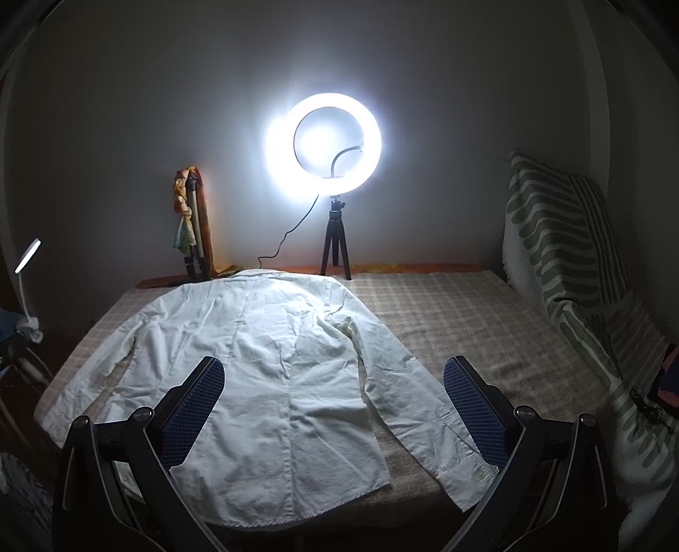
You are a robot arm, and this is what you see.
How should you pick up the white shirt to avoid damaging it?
Pinch the fabric gently and lift slowly.
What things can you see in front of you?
I can see a white shirt spread on a checked cloth, a lit ring light on a small tripod, a folded stand with colourful cloth by the wall, a green-and-white striped fabric on the right, and a small lamp on the left.
Is the point at (422, 346) in front of the sleeve cuff seen at (471, 463), as seen from the camera? True or false?
False.
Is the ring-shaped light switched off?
No, the ring light is glowing brightly.
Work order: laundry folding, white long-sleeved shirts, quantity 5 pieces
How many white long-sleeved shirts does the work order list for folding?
5 pieces
